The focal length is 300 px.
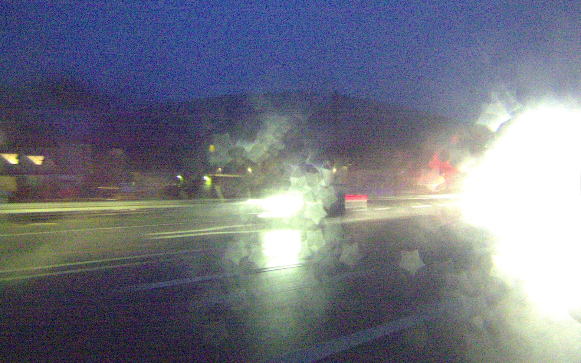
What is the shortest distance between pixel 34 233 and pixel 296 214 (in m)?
8.51

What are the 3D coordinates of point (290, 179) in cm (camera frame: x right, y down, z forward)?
(-37, -82, 6382)

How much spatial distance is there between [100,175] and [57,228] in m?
36.8

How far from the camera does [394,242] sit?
24.6ft

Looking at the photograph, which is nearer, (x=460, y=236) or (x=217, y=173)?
(x=460, y=236)

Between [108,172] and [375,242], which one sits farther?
[108,172]

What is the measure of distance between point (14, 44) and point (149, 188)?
5387cm

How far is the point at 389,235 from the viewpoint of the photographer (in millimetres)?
8498

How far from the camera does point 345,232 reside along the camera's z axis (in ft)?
28.9

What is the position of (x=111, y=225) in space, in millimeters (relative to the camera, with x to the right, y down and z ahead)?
(-6102, 1344, 10011)

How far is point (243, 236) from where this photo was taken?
807 cm

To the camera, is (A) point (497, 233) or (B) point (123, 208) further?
(B) point (123, 208)

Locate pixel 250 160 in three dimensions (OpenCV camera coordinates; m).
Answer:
(-7.34, -3.81, 51.43)

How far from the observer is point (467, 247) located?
7030 mm

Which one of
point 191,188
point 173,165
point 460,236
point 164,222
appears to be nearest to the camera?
point 460,236

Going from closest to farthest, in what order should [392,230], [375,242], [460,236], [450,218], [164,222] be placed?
[375,242]
[460,236]
[392,230]
[164,222]
[450,218]

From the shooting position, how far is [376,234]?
8628 millimetres

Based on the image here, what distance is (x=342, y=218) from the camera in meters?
12.0

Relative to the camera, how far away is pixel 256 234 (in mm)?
8430

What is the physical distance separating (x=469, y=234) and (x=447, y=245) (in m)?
1.98

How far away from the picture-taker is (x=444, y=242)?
751cm

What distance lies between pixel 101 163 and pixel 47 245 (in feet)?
125

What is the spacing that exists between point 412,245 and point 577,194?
49.7 metres
